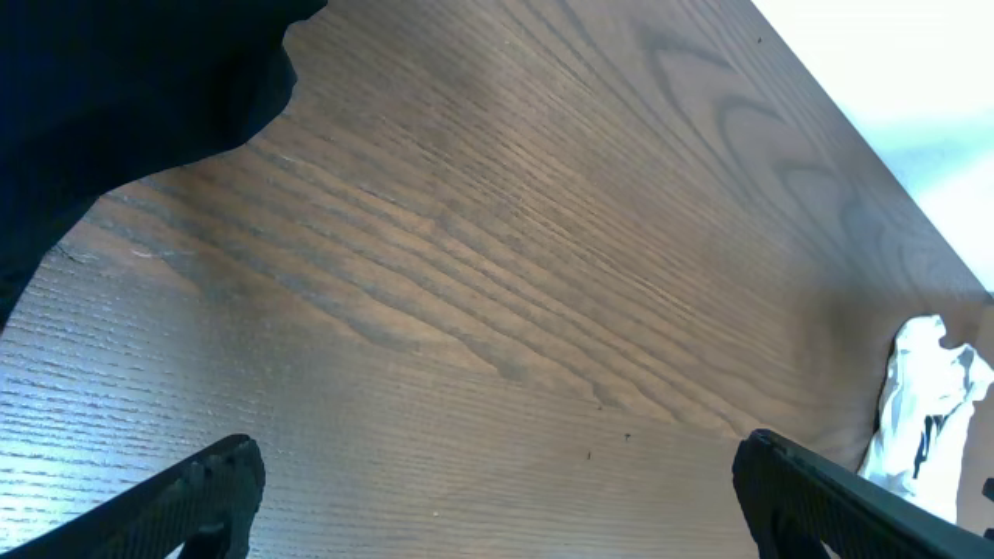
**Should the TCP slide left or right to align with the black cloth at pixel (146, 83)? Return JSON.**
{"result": "left"}

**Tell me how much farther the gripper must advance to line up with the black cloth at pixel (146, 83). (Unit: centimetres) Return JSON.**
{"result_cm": 7}

